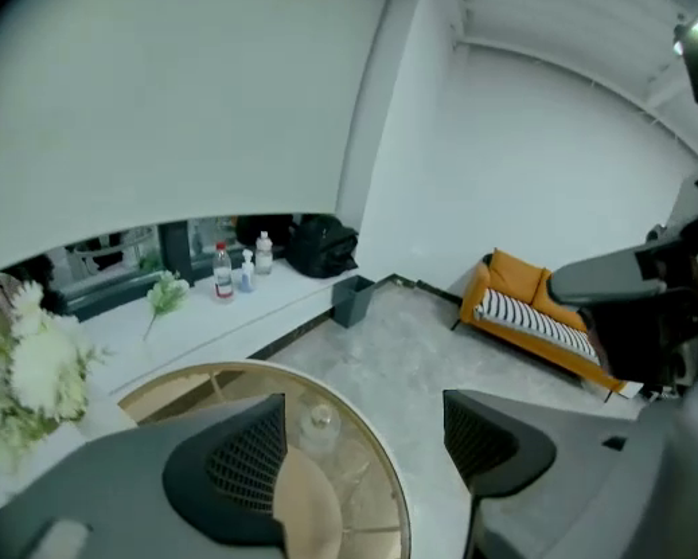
Say the depth of the point at 227,378. In m, please. Just the number.
0.445

Looking at this photo, is the point at 385,457 or the point at 510,261 farther from where the picture was taken?
point at 510,261

Can you see the dark bin?
Yes.

